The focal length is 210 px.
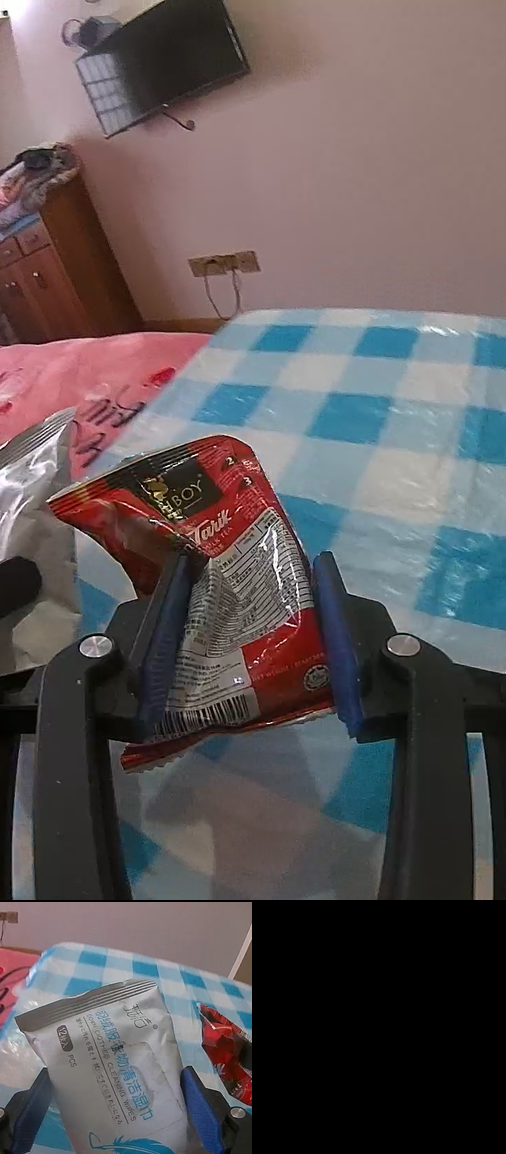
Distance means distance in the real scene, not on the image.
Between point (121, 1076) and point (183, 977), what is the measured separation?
0.390m

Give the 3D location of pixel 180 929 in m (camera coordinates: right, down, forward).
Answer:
(0.384, -0.675, 1.311)

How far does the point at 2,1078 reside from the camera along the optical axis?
19.9cm

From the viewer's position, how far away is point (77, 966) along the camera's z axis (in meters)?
0.386

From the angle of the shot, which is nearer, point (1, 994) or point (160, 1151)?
point (160, 1151)

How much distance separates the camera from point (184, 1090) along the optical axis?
111 mm

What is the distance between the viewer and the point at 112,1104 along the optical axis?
0.104m

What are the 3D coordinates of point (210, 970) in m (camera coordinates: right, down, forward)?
(0.669, -0.441, 1.518)

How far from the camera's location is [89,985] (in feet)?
1.151

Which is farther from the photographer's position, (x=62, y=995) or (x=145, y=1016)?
(x=62, y=995)

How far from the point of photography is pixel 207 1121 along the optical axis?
79 millimetres

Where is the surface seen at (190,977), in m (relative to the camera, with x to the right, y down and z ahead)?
(0.150, -0.116, 0.461)

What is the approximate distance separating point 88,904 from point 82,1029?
4.560 feet

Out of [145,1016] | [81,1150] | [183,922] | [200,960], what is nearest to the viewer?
[81,1150]

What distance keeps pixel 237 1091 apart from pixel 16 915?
1.670 metres

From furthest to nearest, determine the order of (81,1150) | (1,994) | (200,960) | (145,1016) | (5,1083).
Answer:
(200,960) → (1,994) → (5,1083) → (145,1016) → (81,1150)

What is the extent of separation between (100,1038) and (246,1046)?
109 millimetres

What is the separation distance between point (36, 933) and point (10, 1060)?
1.460 metres

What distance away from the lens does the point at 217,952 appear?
4.604 ft

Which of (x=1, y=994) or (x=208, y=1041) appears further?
(x=1, y=994)

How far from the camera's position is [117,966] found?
1.370 feet

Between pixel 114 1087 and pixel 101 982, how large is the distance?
0.284m

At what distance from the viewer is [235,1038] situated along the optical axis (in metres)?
0.139
